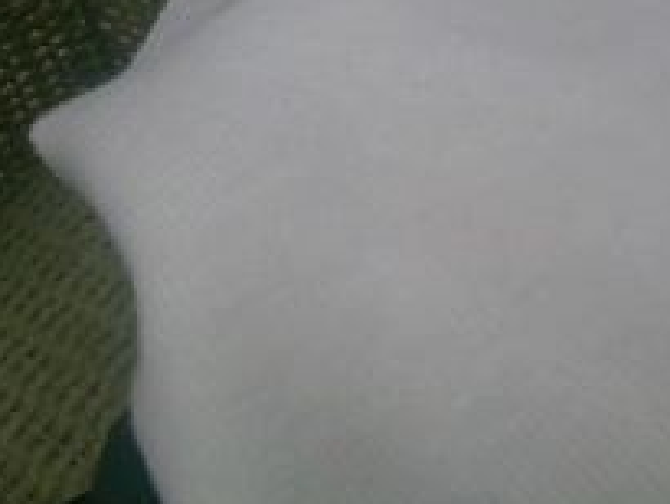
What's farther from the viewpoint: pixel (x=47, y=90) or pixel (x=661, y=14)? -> Pixel (x=47, y=90)
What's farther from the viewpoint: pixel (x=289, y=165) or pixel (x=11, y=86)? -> Pixel (x=11, y=86)
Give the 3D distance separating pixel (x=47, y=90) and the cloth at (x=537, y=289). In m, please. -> 0.403 metres
